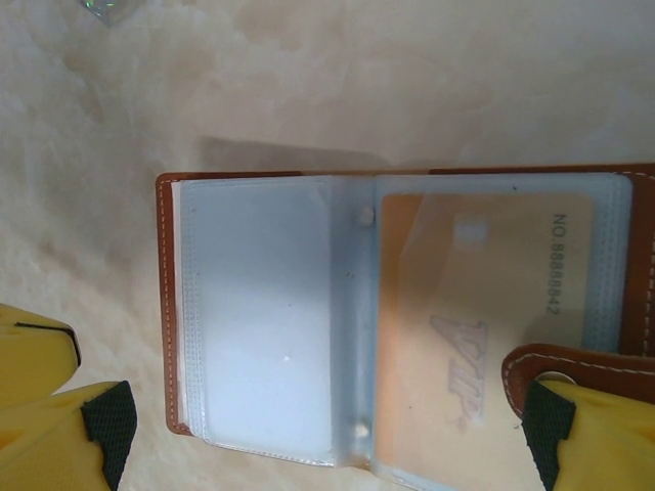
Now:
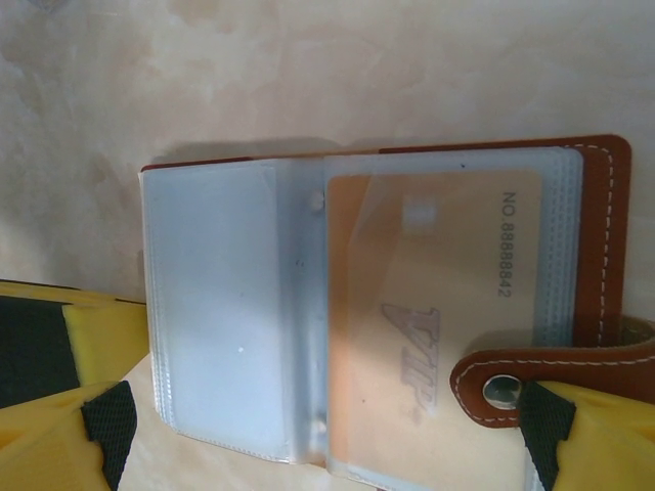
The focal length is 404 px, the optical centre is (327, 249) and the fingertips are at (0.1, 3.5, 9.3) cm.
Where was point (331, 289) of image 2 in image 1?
[381, 300]
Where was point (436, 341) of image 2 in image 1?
[483, 353]
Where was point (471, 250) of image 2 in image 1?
[523, 267]
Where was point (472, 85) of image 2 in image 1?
[540, 108]
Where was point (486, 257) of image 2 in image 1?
[536, 274]
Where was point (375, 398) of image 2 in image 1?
[421, 405]
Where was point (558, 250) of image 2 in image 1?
[607, 271]
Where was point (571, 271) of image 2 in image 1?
[619, 292]
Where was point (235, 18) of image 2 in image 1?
[300, 38]
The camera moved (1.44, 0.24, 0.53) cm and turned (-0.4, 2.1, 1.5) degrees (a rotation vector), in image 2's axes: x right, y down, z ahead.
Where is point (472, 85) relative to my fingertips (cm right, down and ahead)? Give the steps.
In image 1: (540, 108)
Lens distortion: small
With the camera's turn undone = (540, 108) rotated by (0.4, -2.1, -1.5) degrees = (518, 102)
Shift in x = 518 - 472 = 46 px
Pixels from centre = 518 - 327 = 191 px
Depth = (focal length × move right - pixels from centre × move ahead) / shift = (404 × 1.44 - 191 × 0.53) / 46 = (581.76 - 101.23) / 46 = 480.53 / 46 = 10.4 cm
Right of the camera = (x - centre x) × depth / focal length = (472 - 327) × 10.4 / 404 = 3.7 cm
Down from the camera = (y - centre y) × depth / focal length = (85 - 249) × 10.4 / 404 = -4.2 cm
Offset = (right, down, depth) - fingertips = (3.7, -4.2, 10.4) - (0.1, 3.5, 9.3) = (3.6, -7.7, 1.1) cm
Between the fingers? no
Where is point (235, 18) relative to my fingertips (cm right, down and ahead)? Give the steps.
In image 1: (300, 38)
Lens distortion: small
With the camera's turn undone = (300, 38) rotated by (0.4, -2.1, -1.5) degrees = (279, 35)
Shift in x = 279 - 235 = 44 px
Pixels from centre = 279 - 327 = -48 px
Depth = (focal length × move right - pixels from centre × move ahead) / shift = (404 × 1.44 - (-48) × 0.53) / 44 = (581.76 - (-25.44)) / 44 = 607.2 / 44 = 13.8 cm
Right of the camera = (x - centre x) × depth / focal length = (235 - 327) × 13.8 / 404 = -3.1 cm
Down from the camera = (y - centre y) × depth / focal length = (18 - 249) × 13.8 / 404 = -7.9 cm
Offset = (right, down, depth) - fingertips = (-3.1, -7.9, 13.8) - (0.1, 3.5, 9.3) = (-3.2, -11.4, 4.5) cm
Between the fingers? no
